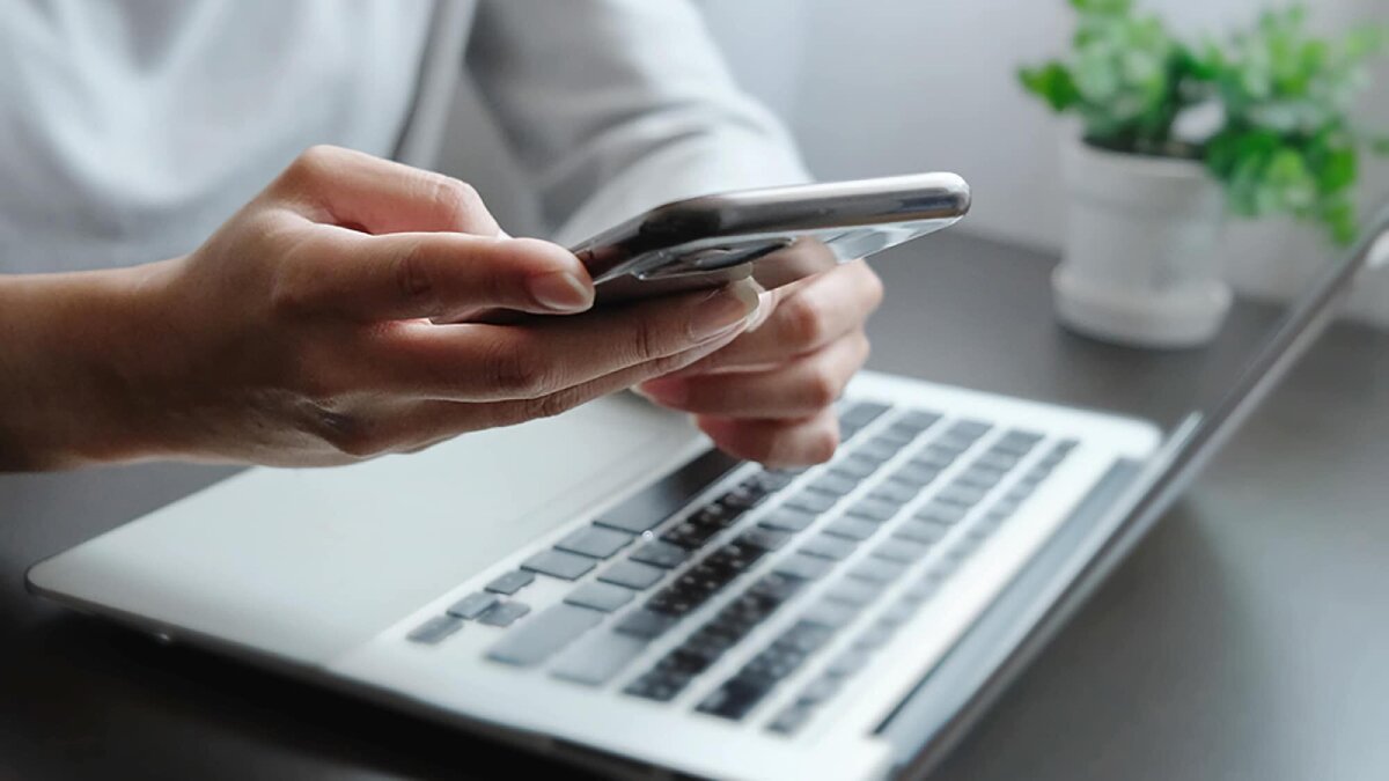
What's the length of the vector from the white ceramic pot @ x=1140, y=250 to the laptop keyboard @ x=729, y=558 in inches? A rough figure will do. Answer: Around 18 inches, point to point.
Based on this photo, what's the distance between the laptop key @ x=543, y=635 and the smartphone @ x=769, y=233 in inches? A rough figure will do. Answer: 6 inches
As seen in the photo, which lies farther from the camera: the laptop keyboard or the white ceramic pot? Answer: the white ceramic pot
